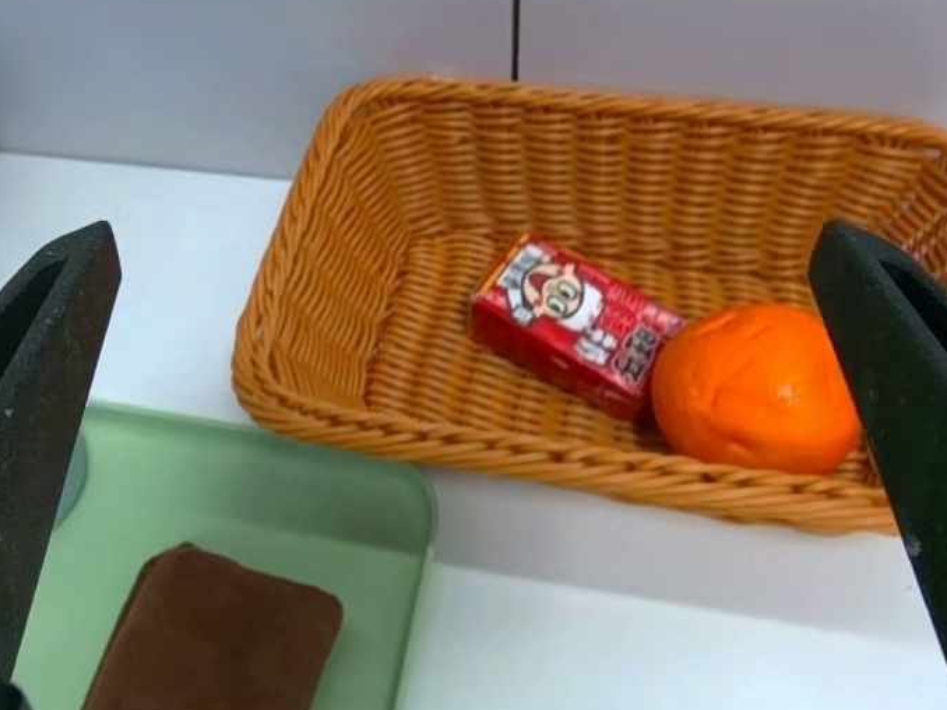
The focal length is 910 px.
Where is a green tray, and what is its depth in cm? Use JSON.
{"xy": [323, 516], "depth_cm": 40.6}
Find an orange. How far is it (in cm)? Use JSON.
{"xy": [750, 397], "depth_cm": 33.3}
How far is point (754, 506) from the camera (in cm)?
30.5
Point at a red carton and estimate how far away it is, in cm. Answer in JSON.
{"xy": [564, 320], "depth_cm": 40.6}
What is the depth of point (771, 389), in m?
0.331
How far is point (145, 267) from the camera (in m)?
0.505
